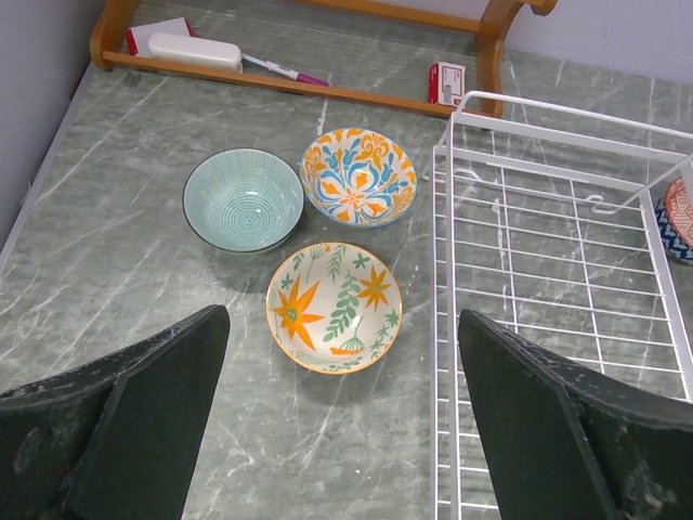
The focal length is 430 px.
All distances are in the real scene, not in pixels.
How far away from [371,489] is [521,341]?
1.037 ft

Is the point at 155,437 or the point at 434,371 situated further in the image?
the point at 434,371

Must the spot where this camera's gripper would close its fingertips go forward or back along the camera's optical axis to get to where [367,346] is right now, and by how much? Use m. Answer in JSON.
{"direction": "forward", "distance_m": 0.241}

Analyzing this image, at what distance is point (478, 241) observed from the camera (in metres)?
0.485

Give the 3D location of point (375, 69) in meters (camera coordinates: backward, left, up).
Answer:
(-0.567, -0.040, 0.259)

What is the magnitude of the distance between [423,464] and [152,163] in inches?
16.37

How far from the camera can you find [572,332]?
0.454 meters

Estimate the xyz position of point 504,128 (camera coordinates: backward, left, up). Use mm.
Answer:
(-434, -164, 139)

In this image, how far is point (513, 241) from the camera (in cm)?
49.3

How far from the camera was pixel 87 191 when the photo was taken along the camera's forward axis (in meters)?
0.439

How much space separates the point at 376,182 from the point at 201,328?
1.248 ft

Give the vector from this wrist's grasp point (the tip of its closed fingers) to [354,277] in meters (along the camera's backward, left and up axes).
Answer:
(-0.268, -0.008, 0.004)

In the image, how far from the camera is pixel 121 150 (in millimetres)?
464

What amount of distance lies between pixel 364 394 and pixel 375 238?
166 mm

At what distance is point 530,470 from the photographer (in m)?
0.090

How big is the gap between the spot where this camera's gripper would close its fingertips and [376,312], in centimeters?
25.9

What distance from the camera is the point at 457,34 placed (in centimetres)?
61.8

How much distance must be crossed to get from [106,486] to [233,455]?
1.042 ft

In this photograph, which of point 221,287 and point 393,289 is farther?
point 221,287

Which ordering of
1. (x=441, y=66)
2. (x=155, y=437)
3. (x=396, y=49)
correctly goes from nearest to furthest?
(x=155, y=437)
(x=441, y=66)
(x=396, y=49)

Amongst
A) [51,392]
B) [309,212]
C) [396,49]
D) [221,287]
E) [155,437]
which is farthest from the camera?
[396,49]

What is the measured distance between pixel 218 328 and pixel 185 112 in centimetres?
43.4

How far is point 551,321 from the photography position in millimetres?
459

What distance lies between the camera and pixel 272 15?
577 mm

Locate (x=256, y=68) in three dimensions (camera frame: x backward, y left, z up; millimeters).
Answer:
(-530, 112, 244)

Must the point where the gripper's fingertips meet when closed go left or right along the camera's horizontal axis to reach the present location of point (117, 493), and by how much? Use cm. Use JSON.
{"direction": "left", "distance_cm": 4.5}

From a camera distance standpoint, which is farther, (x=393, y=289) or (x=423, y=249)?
(x=423, y=249)
